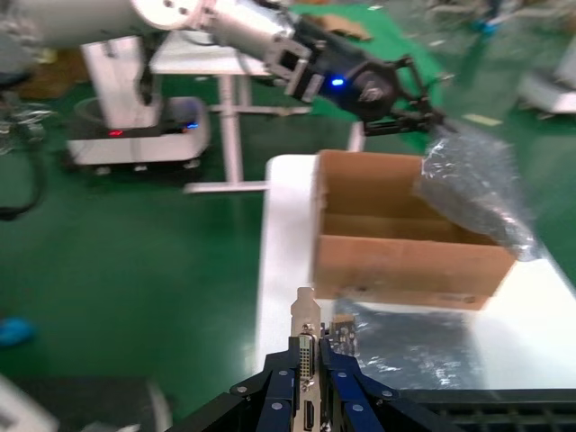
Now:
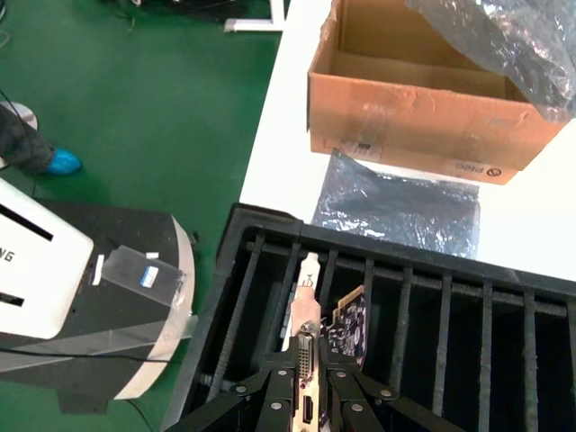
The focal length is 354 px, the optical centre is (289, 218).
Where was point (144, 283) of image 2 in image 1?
out of view
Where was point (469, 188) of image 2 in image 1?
[454, 316]
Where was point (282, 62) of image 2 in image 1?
[271, 223]
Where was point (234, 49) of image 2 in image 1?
[194, 207]
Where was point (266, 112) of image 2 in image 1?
[266, 266]
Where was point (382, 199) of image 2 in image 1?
[387, 335]
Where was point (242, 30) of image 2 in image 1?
[201, 191]
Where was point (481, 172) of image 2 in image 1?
[460, 301]
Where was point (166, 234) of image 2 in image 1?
[142, 403]
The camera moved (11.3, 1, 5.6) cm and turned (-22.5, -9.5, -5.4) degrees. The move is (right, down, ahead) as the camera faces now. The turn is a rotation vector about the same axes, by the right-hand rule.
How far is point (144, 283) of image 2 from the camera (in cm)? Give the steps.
Match in image 1: out of view, so can't triangulate
Estimated depth ≈ 94.7 cm
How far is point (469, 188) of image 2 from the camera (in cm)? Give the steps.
Match in image 1: (454, 316)
Lens distortion: small
With the camera's turn undone = (454, 316) rotated by (22.5, 9.5, 5.4) degrees = (520, 195)
Parallax in x = 520 - 469 = 51 px
Pixels from centre = 520 - 289 = 231 px
Depth = (focal length * move right - pixels from centre * move ahead) / parallax = (354 * 11.3 - 231 * 5.6) / 51 = (4000.2 - 1293.6) / 51 = 2706.6 / 51 = 53.1 cm
